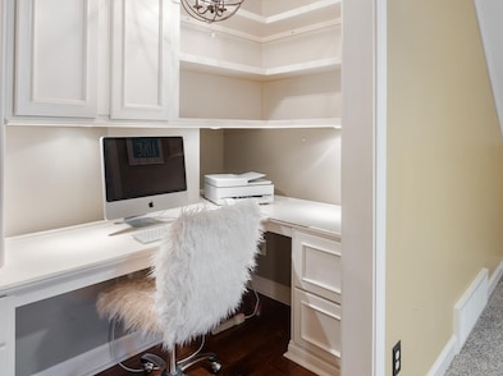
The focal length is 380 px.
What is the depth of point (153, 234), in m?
1.846
